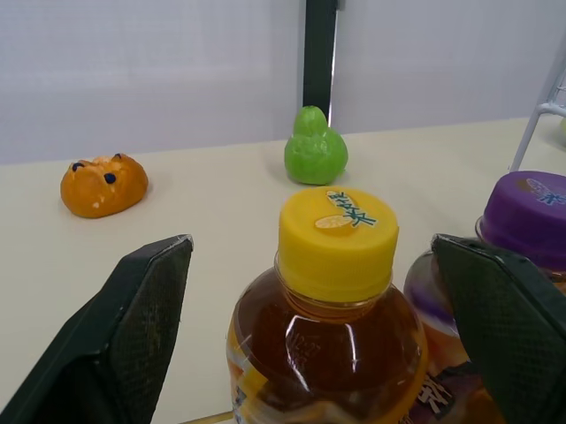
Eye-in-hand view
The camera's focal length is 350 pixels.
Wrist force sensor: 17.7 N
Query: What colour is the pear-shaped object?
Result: Bright green
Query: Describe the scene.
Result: Two dark gripper fingers reach over a pale table, with a yellow-capped bottle between them. A second bottle with a purple cap is partly hidden behind the right finger. Further back are a green pear-shaped object and a rounded orange object with dark spots.
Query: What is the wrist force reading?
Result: 17.7 N
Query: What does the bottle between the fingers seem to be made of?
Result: It seems to be made of clear plastic.
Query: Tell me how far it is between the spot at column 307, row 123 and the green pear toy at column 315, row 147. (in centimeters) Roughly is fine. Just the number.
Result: 3
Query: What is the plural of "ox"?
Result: Oxen
